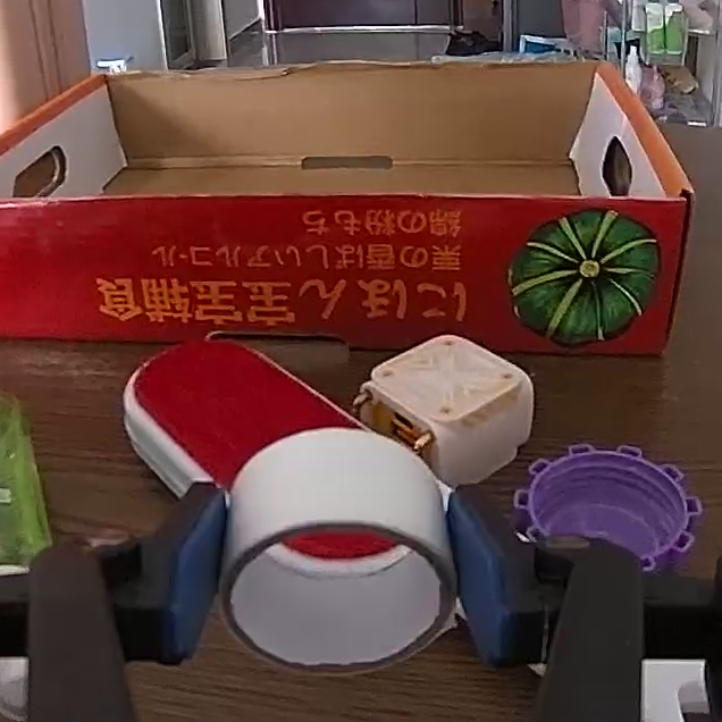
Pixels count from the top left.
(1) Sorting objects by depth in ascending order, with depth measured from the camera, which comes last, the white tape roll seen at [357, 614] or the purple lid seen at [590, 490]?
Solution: the purple lid
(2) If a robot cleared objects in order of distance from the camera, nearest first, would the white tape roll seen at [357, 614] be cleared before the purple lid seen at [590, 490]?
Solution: yes
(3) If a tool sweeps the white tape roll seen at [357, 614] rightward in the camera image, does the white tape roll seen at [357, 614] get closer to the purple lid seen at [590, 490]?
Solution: yes
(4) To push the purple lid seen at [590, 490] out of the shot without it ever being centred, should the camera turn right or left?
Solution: left
